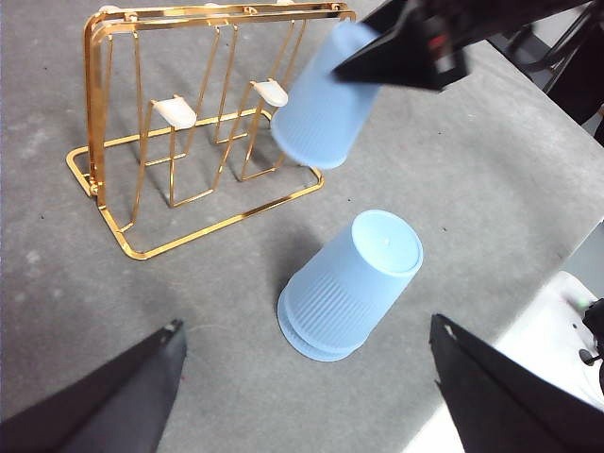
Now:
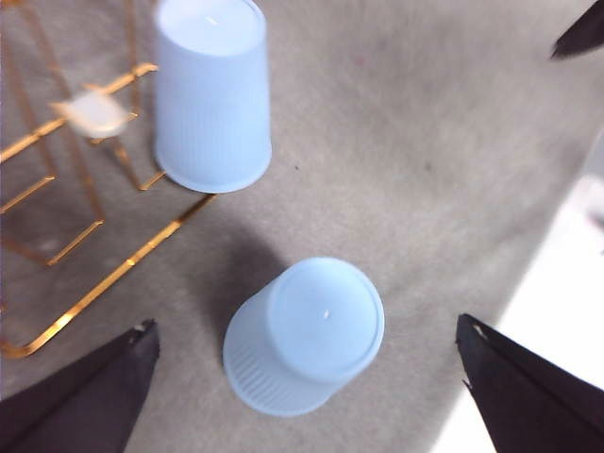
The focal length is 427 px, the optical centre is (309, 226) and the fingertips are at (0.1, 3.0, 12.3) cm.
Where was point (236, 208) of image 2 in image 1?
[302, 212]
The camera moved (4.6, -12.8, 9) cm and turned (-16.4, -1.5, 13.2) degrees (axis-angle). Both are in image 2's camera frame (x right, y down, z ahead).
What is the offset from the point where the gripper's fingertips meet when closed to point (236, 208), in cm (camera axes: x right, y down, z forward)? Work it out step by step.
Same point in image 1: (302, 212)
Lens distortion: small
Without the rotation = (302, 212) rotated by (16.4, 1.5, -13.2) degrees = (295, 87)
Disparity in y = 87 − 208 = -121 px
Pixels from centre = 87 − 226 = -139 px
Depth = (focal length × move down − pixels from centre × move ahead) ÷ disparity = (427 × (-12.8) − (-139) × 9) ÷ (-121) = (-5465.6 − (-1251)) ÷ (-121) = -4214.6 ÷ (-121) = 34.8 cm
Right of the camera = (x − centre x) × depth ÷ focal length = (236 − 309) × 34.8 ÷ 427 = -5.9 cm
Down from the camera = (y − centre y) × depth ÷ focal length = (208 − 226) × 34.8 ÷ 427 = -1.5 cm
Offset = (right, down, depth) − fingertips = (-5.9, -1.5, 34.8) − (0.1, 3.0, 12.3) = (-6.0, -4.5, 22.5) cm
Between the fingers? no
